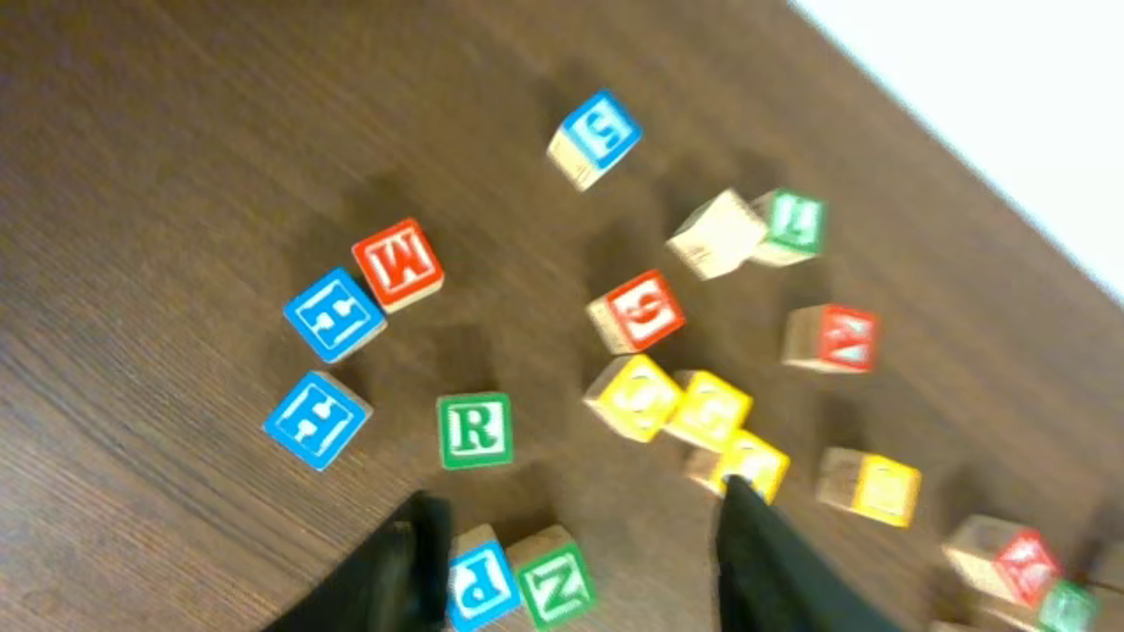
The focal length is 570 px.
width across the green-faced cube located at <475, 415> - 0.03 meters.
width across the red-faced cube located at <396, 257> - 0.03 meters.
